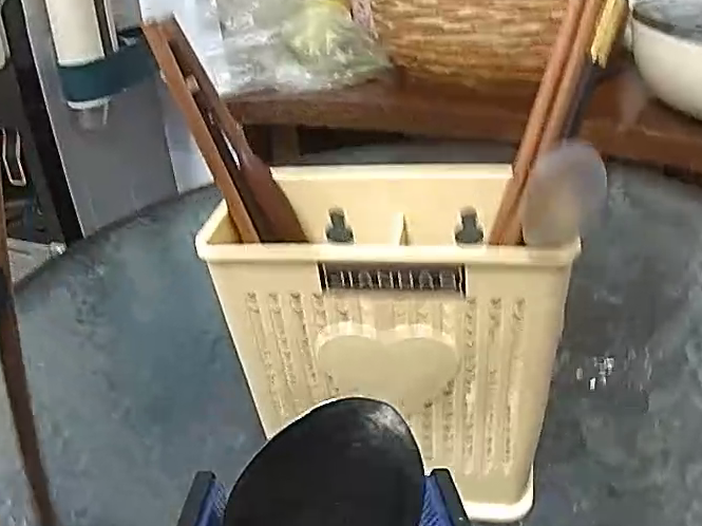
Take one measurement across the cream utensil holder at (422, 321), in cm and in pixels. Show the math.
Physical size ≈ 13.5 cm
Edge pixels: (217, 292), (554, 354)
Apparent size = √((554 − 217)² + (354 − 292)²) = 343 px
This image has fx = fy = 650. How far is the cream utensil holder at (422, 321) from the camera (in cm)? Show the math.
Distance = focal length × physical size / apparent size = 650 × 13.5 / 343 = 25.6 cm
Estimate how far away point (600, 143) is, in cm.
71.3
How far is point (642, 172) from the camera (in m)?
0.602
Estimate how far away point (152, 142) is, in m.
1.100
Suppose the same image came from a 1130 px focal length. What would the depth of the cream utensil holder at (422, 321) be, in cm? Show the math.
Distance = focal length × physical size / apparent size = 1130 × 13.5 / 343 = 44.5 cm
